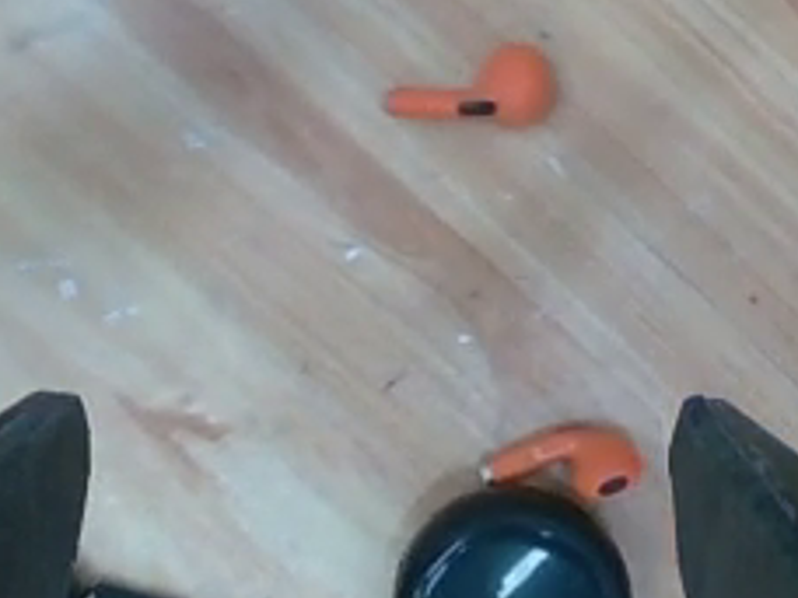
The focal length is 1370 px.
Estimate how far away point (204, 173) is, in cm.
28.0
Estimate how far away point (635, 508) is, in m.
0.292
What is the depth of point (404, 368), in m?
0.287
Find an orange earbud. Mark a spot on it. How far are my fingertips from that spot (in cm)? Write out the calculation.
Where the fingertips would meet: at (375, 436), depth ≈ 14.9 cm
Orange earbud: at (603, 466), depth ≈ 27.9 cm
Ahead = object depth − fingertip depth = 27.9 − 14.9 = 13.0 cm
Right of the fingertips ≈ 4.1 cm
Down from the fingertips ≈ 2.3 cm
Distance = √(ahead² + right² + down²) = √(13.0² + 4.1² + 2.3²) = 13.8 cm
